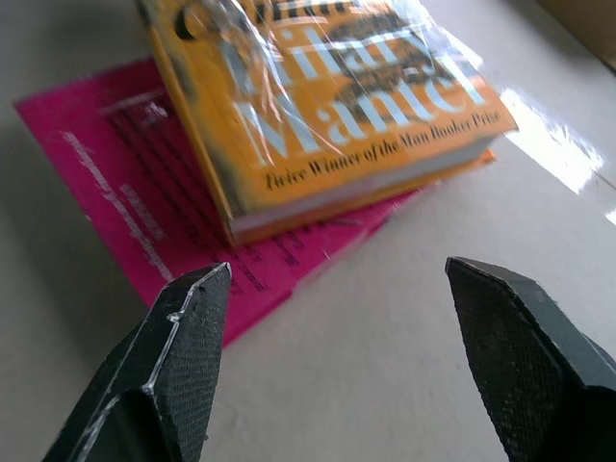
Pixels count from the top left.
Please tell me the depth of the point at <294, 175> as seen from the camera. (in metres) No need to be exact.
~0.15 metres
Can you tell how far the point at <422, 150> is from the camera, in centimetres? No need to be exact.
~17 centimetres
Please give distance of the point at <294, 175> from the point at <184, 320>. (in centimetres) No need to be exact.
~9 centimetres
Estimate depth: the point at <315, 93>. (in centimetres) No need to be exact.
~16 centimetres
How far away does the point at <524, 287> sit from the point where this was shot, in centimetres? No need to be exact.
~7 centimetres
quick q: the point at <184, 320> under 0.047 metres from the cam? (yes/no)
no
